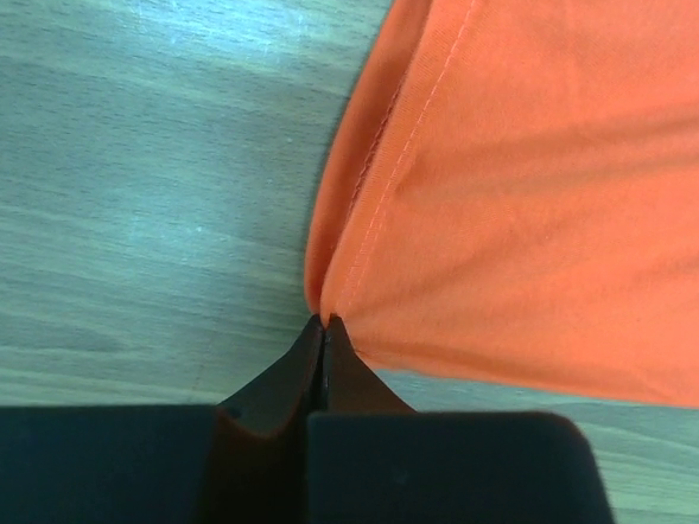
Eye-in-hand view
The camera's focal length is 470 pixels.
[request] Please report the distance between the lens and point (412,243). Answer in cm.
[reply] 14.7 centimetres
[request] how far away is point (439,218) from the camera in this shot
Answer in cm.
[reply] 14.5 centimetres
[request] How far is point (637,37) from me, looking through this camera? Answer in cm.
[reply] 13.2 centimetres
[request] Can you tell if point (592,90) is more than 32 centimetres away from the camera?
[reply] No
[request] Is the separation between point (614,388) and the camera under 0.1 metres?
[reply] No
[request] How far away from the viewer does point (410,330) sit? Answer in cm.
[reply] 15.6 centimetres
